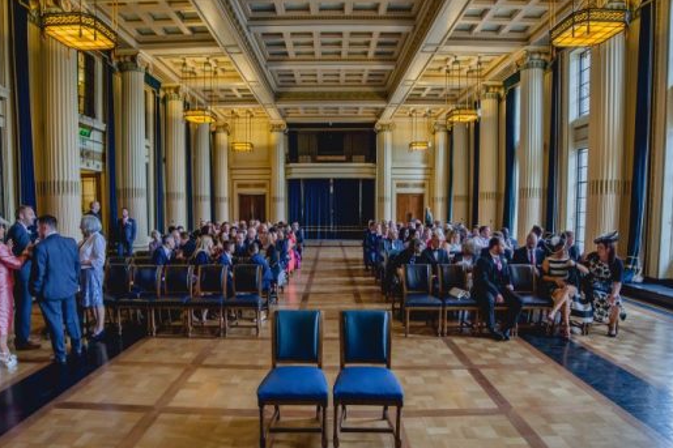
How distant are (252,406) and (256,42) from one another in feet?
34.8

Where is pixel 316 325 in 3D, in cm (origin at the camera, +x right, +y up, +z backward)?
(-17, -84, -384)

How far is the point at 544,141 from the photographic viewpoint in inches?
525

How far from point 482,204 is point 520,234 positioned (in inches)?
126

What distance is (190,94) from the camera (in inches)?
675

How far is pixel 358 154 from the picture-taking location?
23548mm

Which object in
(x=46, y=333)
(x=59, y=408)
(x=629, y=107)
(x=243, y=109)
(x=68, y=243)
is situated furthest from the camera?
(x=243, y=109)

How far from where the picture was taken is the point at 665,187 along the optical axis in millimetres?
8807

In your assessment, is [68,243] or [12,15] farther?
[12,15]

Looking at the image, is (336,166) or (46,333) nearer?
(46,333)

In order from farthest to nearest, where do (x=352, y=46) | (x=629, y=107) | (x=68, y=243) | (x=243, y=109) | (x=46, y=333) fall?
(x=243, y=109) > (x=352, y=46) > (x=629, y=107) > (x=46, y=333) > (x=68, y=243)

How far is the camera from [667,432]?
3753 mm

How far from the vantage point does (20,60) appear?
8.59m

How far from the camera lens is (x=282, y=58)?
14274mm

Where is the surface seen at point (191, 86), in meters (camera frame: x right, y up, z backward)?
(-5.15, 4.84, -16.63)

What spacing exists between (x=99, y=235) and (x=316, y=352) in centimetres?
386

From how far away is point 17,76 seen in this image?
28.1ft

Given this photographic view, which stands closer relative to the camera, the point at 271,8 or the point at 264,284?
the point at 264,284

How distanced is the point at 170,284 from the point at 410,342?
11.6 ft

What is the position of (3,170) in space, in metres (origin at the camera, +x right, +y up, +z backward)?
(-6.10, 0.97, -8.44)

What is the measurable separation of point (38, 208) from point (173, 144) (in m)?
7.41

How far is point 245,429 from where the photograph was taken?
373 centimetres

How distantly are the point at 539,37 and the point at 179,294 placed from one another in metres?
10.6
